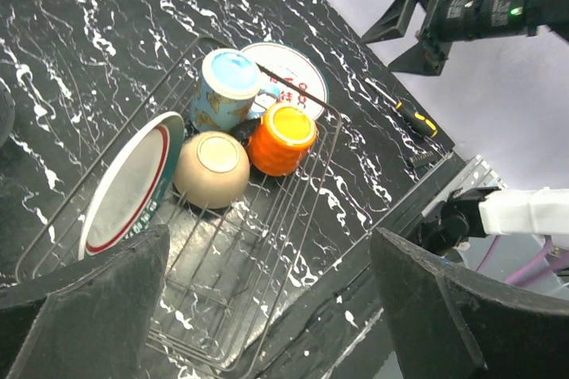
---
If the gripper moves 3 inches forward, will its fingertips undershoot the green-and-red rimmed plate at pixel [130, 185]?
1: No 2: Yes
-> 2
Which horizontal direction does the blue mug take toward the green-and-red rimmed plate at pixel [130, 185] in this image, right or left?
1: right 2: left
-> 2
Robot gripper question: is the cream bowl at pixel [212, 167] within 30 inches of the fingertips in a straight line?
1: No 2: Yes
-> 2
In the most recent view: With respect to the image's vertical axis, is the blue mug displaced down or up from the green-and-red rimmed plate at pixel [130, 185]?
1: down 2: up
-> 2
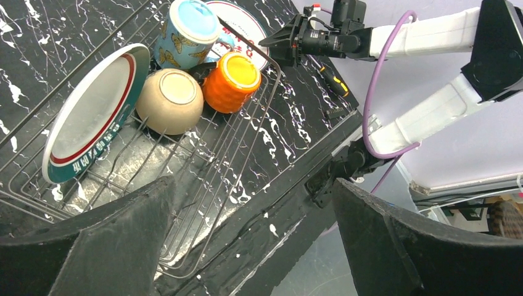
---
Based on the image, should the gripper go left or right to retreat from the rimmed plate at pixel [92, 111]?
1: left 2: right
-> 2
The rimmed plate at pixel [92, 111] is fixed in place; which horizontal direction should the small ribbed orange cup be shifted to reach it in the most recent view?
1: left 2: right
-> 1
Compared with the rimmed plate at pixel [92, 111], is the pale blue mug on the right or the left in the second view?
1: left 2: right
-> 2
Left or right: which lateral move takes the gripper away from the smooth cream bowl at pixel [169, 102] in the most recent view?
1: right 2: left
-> 1
